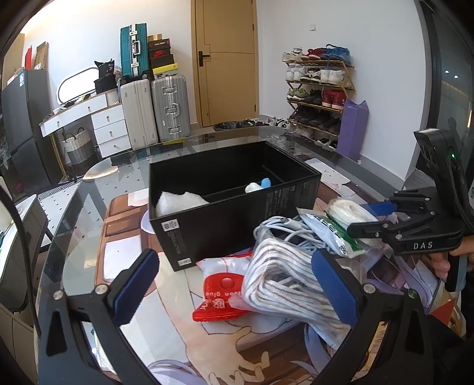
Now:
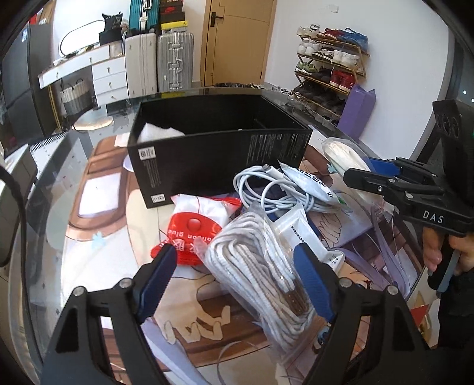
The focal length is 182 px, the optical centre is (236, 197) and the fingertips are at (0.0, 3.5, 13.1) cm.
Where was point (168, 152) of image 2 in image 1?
[190, 221]
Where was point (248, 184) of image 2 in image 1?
[268, 234]
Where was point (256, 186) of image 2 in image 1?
[276, 236]
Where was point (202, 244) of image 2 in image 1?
[239, 297]
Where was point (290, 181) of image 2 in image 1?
[308, 229]
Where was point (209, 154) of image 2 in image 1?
[229, 217]
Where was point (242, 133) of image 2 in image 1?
[258, 193]
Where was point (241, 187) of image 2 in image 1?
[261, 237]
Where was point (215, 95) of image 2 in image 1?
[220, 149]
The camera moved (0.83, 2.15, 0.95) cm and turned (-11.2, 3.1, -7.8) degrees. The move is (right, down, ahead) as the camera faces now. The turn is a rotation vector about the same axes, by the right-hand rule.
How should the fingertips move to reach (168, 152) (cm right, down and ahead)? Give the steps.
In image 1: (190, 221)
Lens distortion: too large to triangulate
Depth by eye ≈ 13.4 cm
Right of the camera ≈ -5.3 cm
Down from the camera ≈ -3.5 cm
From the fingertips = (right, down, depth) − fingertips = (-5.3, -3.5, 13.4) − (0.0, 3.5, 13.1) = (-5.3, -7.0, 0.3) cm
Between the fingers? no
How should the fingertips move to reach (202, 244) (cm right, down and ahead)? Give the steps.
In image 1: (239, 297)
Lens distortion: too large to triangulate
Depth by eye ≈ 12.5 cm
Right of the camera ≈ -2.4 cm
Down from the camera ≈ 3.4 cm
From the fingertips = (right, down, depth) − fingertips = (-2.4, 3.4, 12.5) − (0.0, 3.5, 13.1) = (-2.4, -0.1, -0.6) cm
Between the fingers? maybe
